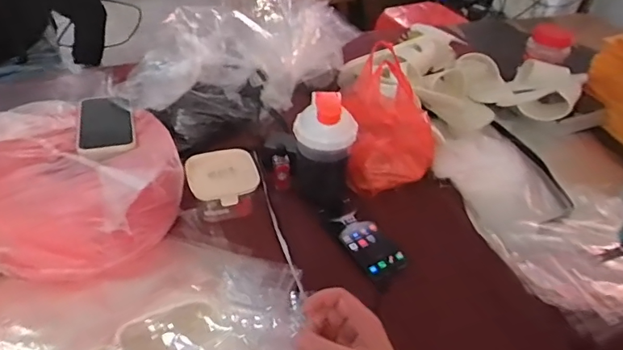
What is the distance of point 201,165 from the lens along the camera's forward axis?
0.821m

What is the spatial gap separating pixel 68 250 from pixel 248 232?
26.4cm

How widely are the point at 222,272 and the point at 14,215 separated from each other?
0.926ft

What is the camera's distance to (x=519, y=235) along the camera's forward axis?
837mm

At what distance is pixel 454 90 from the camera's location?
129.8 centimetres

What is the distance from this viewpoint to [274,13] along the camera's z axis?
1.154 meters

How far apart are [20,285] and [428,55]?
1.002 metres

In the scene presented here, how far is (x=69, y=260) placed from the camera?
654 mm

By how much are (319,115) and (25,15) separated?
896 mm

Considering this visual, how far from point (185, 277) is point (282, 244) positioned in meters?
0.164

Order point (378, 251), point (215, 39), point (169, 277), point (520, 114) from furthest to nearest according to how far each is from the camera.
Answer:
point (520, 114), point (215, 39), point (378, 251), point (169, 277)

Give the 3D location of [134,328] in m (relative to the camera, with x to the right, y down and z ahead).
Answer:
(-0.189, 0.164, 0.514)

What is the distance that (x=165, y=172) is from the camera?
0.699 metres

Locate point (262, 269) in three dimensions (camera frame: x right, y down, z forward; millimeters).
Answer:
(-71, 138, 704)

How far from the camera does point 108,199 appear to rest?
0.641m

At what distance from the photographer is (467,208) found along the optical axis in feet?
2.876

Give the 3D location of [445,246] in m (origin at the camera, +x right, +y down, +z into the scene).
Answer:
(0.222, 0.119, 0.801)

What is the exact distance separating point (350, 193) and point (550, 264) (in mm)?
343

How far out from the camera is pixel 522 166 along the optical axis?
38.97 inches

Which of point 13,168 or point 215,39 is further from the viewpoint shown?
point 215,39

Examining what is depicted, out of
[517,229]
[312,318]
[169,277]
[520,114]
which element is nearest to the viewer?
[312,318]

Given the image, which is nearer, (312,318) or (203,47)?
(312,318)

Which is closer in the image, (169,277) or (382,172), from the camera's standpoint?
(169,277)
